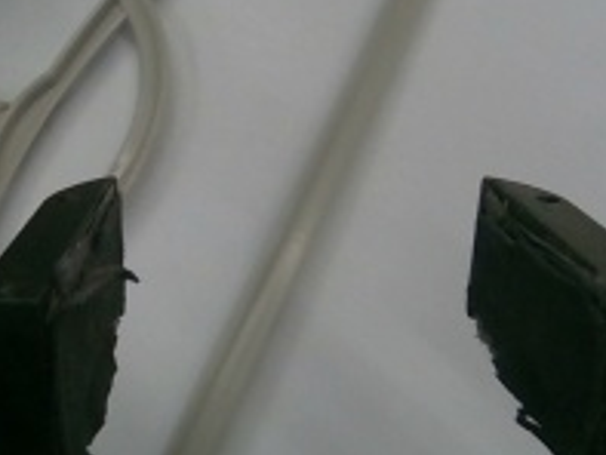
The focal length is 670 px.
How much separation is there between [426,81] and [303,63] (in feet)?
0.127

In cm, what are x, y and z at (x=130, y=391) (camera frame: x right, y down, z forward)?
(-4.7, 4.5, 18.2)

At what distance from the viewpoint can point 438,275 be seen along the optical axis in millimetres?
187

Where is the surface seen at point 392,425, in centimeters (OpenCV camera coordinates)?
(2.2, 5.0, 17.5)

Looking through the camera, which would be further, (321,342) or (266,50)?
(266,50)

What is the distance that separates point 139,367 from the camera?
0.184 m

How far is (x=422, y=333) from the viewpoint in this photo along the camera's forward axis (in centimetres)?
18.2

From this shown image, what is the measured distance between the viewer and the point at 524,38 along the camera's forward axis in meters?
0.209

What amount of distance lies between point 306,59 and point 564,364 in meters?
0.150

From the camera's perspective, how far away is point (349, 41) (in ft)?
0.699

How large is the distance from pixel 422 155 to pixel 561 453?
0.408 feet

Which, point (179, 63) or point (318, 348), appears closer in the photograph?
point (318, 348)

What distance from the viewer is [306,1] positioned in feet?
0.719

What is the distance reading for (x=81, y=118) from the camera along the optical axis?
0.211 m

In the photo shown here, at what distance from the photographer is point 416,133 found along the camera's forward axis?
201mm

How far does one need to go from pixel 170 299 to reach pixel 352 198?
0.060 meters

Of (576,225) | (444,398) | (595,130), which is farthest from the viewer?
(595,130)

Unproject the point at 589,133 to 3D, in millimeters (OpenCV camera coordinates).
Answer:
(81, -27, 197)

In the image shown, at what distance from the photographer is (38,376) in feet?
0.229

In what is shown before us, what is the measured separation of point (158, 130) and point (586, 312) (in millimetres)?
154

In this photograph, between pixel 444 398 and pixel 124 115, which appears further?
pixel 124 115

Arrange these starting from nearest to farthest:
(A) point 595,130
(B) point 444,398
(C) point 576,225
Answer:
(C) point 576,225, (B) point 444,398, (A) point 595,130

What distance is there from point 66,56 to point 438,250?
13.4 centimetres
